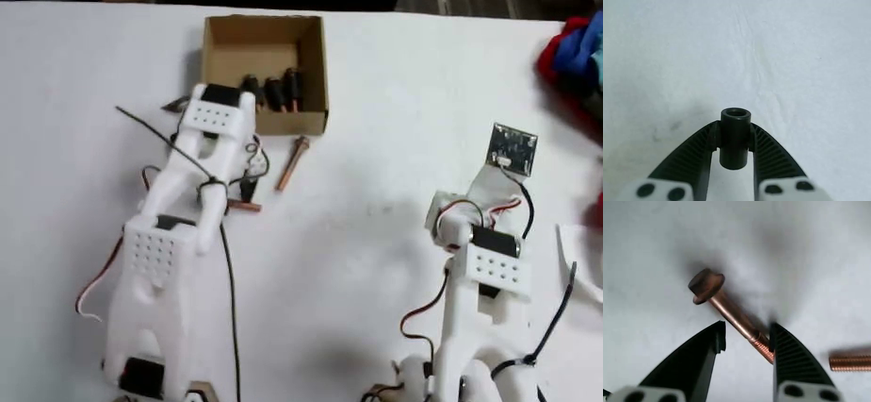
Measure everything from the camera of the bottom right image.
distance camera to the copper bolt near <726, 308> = 0.123 m
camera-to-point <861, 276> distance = 0.104 m
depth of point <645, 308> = 0.146 m
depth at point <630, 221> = 0.112 m
